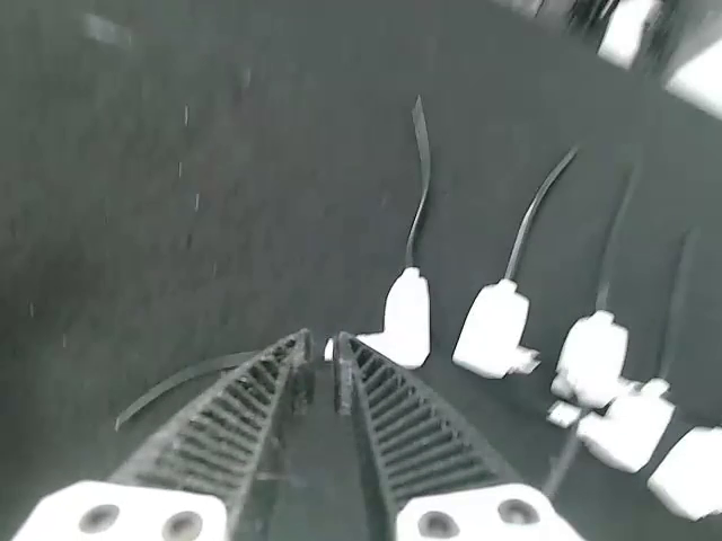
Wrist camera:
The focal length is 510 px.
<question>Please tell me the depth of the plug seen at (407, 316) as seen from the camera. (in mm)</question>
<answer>329 mm</answer>
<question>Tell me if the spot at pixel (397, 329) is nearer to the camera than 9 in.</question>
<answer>No</answer>
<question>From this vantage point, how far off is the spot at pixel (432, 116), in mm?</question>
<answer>361 mm</answer>
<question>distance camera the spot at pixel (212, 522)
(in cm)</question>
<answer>7.1 cm</answer>
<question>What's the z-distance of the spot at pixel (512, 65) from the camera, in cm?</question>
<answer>37.7 cm</answer>
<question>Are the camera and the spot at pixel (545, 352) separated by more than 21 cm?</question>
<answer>Yes</answer>
